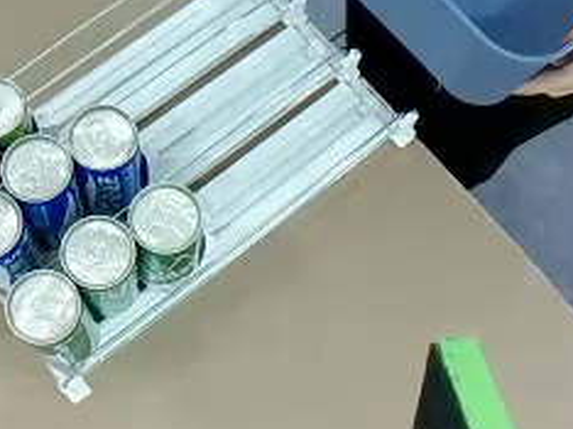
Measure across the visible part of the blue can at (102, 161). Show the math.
Actual size ≈ 4.5 cm
Edges: (79, 167), (141, 153)
Apparent size = √((141 - 79)² + (167 - 153)²) = 64 px
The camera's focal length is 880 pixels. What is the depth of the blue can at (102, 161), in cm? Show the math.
Depth = focal length · actual size / apparent size = 880 · 4.5 / 64 = 61.9 cm
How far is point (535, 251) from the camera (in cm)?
165.9
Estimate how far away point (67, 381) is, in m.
0.681
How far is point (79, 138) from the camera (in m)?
0.631
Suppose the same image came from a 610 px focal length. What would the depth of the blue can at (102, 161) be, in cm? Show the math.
Depth = focal length · actual size / apparent size = 610 · 4.5 / 64 = 42.9 cm
